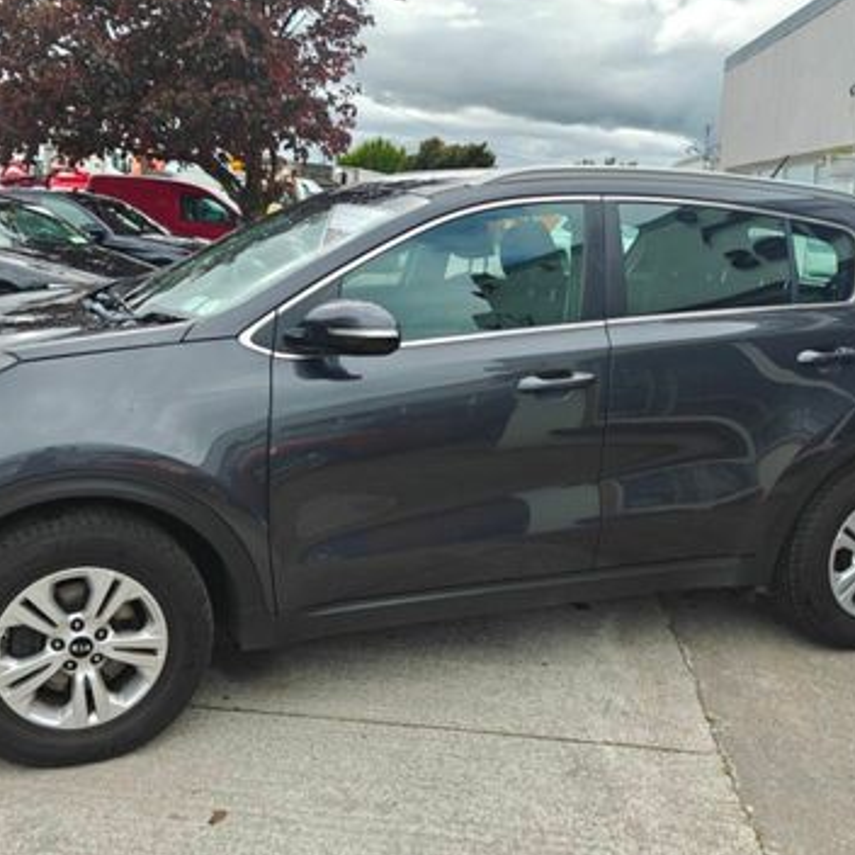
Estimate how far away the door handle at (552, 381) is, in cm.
297.4
